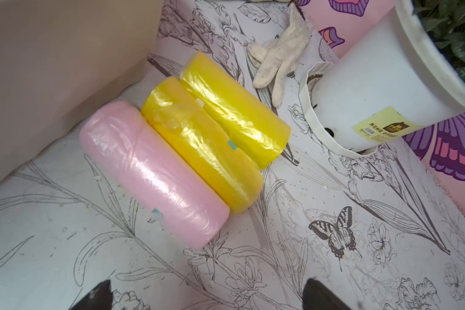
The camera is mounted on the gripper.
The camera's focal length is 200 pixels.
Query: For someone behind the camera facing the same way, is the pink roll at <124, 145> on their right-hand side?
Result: no
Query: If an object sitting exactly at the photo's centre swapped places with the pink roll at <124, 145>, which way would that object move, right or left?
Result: left
